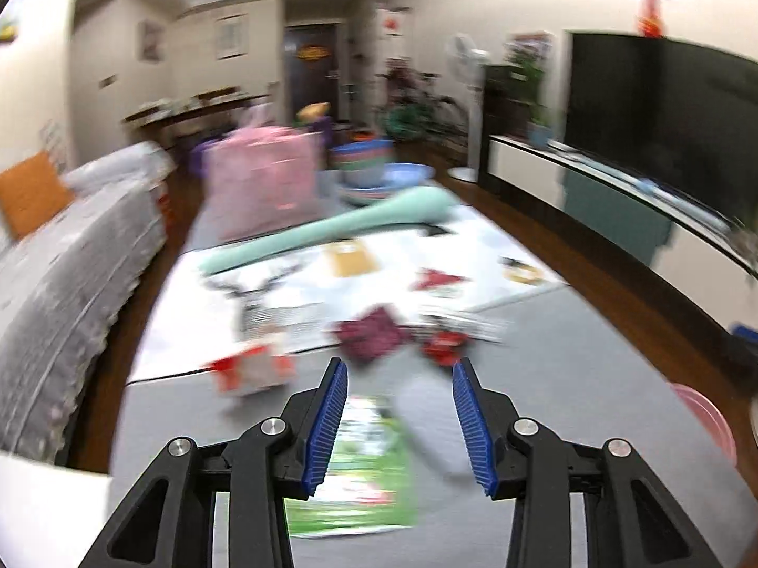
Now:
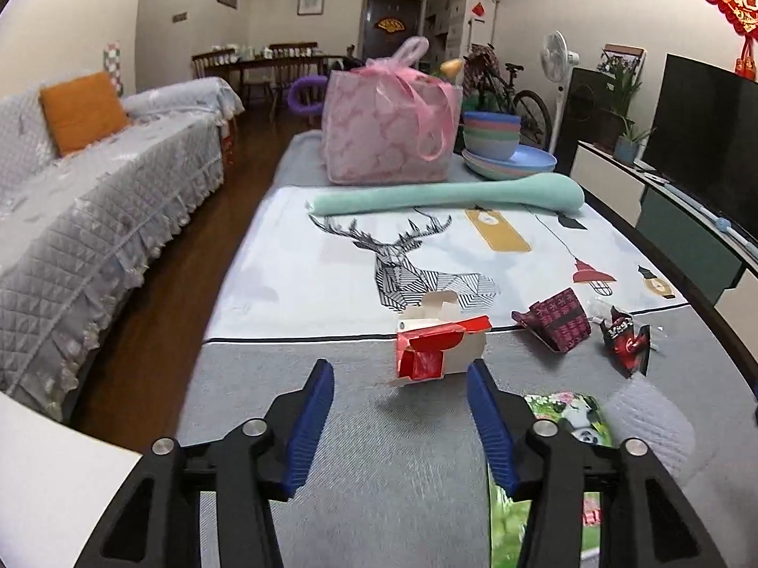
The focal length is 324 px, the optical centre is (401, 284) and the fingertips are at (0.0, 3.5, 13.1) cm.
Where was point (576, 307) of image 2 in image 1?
[383, 319]
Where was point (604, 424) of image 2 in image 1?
[397, 419]
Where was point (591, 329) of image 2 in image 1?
[404, 334]
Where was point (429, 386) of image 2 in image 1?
[261, 396]
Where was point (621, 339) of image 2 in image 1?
[435, 341]
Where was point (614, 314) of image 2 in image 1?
[433, 318]
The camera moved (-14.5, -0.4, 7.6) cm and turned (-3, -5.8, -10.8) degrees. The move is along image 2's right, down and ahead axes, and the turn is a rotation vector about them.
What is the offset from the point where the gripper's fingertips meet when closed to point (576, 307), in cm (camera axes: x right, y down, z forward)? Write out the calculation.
Same point in image 1: (383, 319)
Lens distortion: too large to triangulate
Depth by eye ≈ 27.1 cm
Right of the camera ≈ 16.3 cm
Down from the camera ≈ 2.1 cm
Offset = (right, down, depth) - fingertips = (16.3, 2.1, 27.1) - (0.0, 3.5, 13.1) = (16.3, -1.4, 14.0) cm
Is that point where the fingertips would close? no
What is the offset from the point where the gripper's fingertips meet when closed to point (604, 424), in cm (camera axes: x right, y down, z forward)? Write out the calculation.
Same point in image 1: (397, 419)
Lens distortion: too large to triangulate
Depth by eye ≈ 18.4 cm
Right of the camera ≈ 14.6 cm
Down from the camera ≈ 10.1 cm
Offset = (right, down, depth) - fingertips = (14.6, 10.1, 18.4) - (0.0, 3.5, 13.1) = (14.6, 6.6, 5.3) cm
Is that point where the fingertips would close? no
